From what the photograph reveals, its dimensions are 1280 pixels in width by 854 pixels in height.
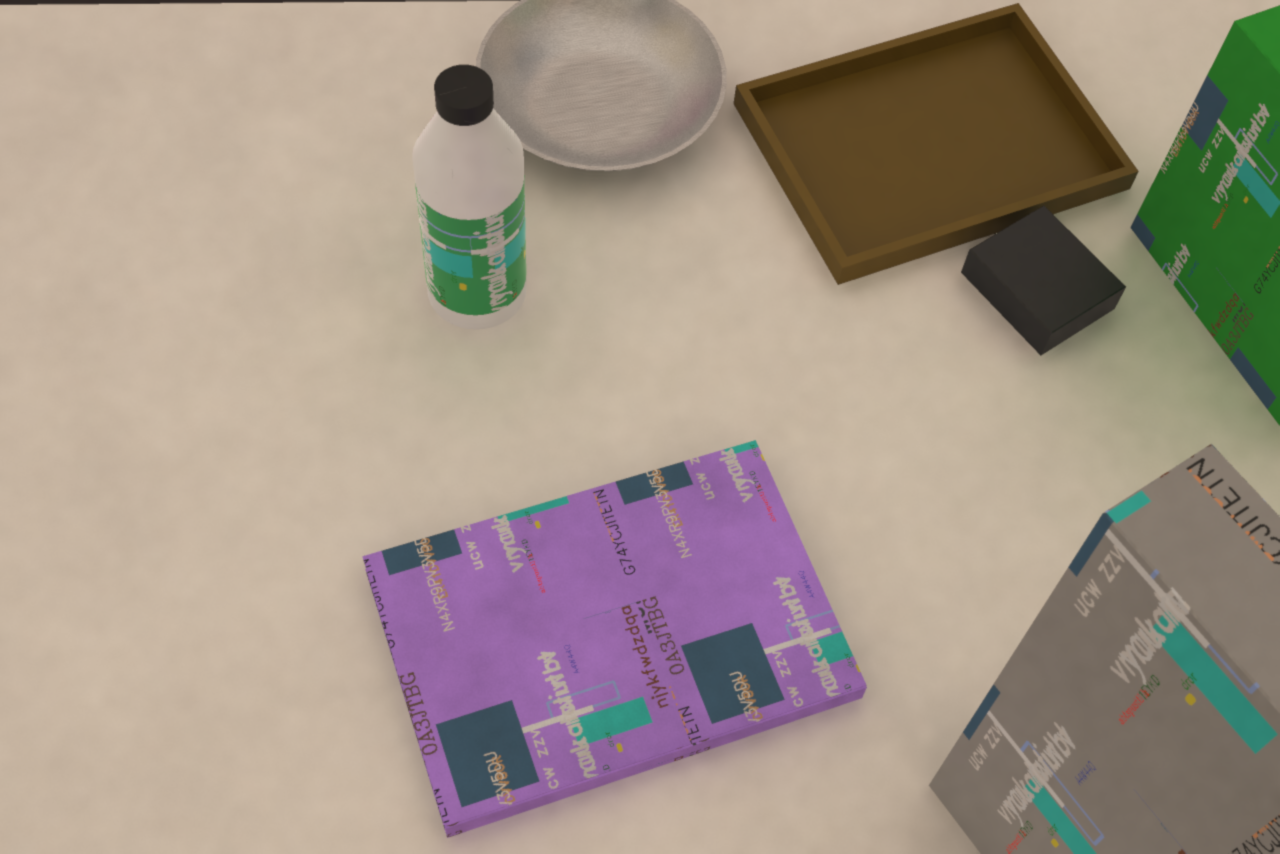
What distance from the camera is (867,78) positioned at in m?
1.080

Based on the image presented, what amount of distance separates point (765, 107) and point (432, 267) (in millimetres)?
267

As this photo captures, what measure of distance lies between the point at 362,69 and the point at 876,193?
344mm

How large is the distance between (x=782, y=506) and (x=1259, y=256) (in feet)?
1.008

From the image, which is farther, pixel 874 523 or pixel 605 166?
pixel 605 166

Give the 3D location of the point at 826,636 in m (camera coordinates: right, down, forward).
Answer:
(0.099, 0.111, 0.862)

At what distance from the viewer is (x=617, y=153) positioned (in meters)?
1.035

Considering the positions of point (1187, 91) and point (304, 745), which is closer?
point (304, 745)

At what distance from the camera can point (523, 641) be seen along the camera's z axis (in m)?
0.853

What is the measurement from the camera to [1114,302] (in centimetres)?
98.7

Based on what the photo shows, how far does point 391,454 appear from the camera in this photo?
0.924 metres

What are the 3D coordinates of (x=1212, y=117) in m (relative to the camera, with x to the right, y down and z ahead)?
(0.323, -0.174, 0.918)

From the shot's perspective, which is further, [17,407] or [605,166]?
[605,166]

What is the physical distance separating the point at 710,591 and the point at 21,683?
0.362 meters

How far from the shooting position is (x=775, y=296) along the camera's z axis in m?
0.992

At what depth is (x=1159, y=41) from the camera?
1.114 metres

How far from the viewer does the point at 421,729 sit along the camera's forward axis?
0.826m
